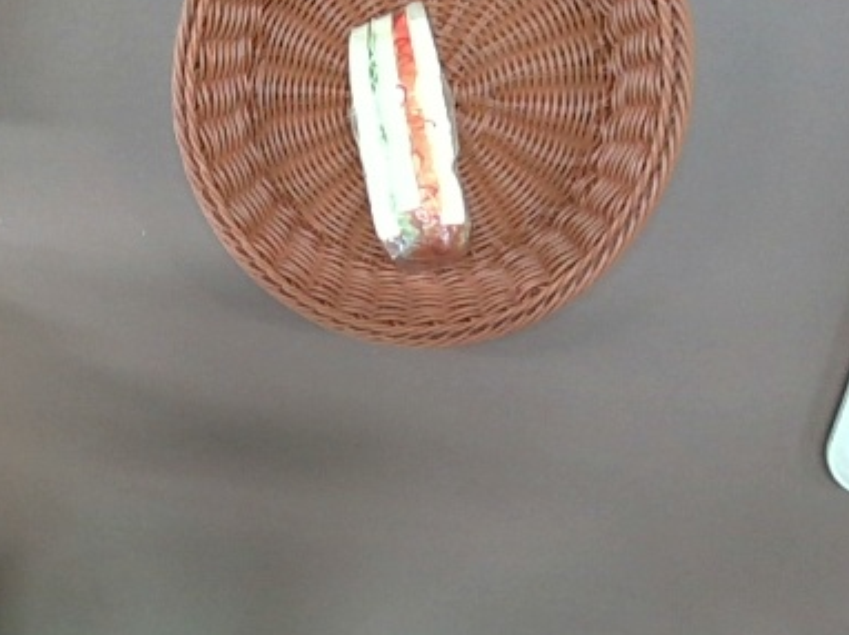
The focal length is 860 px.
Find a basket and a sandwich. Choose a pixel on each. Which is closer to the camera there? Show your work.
Basket: at (261, 192), depth ~ 55.1 cm
Sandwich: at (407, 132), depth ~ 45.1 cm
Depths: 45.1 < 55.1
Closer to the camera: sandwich
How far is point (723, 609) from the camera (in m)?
0.633
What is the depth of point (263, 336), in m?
0.606
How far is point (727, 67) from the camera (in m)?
0.509
